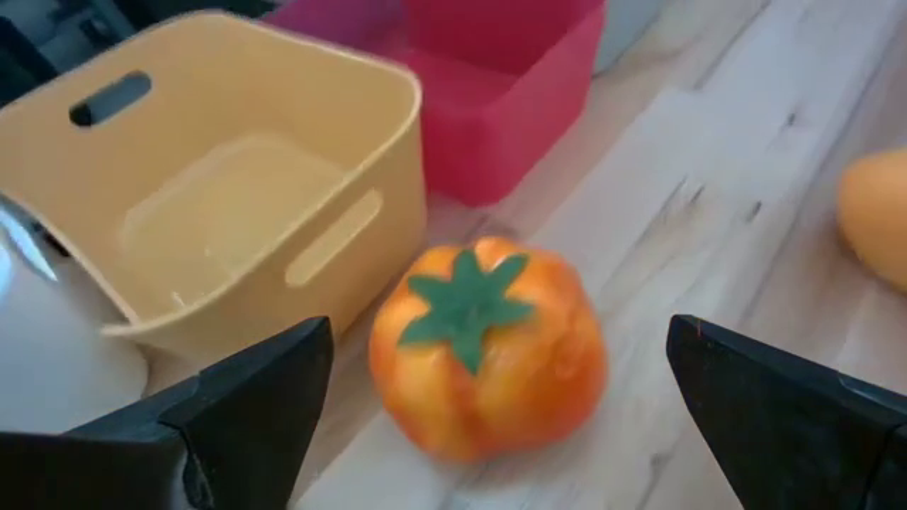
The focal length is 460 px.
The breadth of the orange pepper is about 7.3 centimetres.
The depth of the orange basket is 27.5 centimetres.
